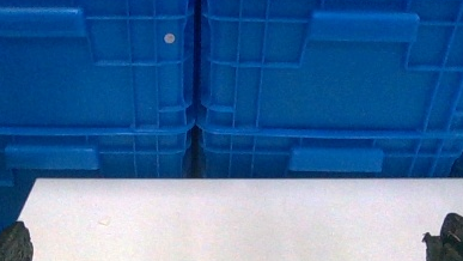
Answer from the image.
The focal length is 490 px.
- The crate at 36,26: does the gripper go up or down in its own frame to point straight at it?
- Shift down.
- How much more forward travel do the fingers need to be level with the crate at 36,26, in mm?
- Around 371 millimetres to go.
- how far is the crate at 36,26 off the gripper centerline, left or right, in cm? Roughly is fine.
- 16 centimetres left, more or less.
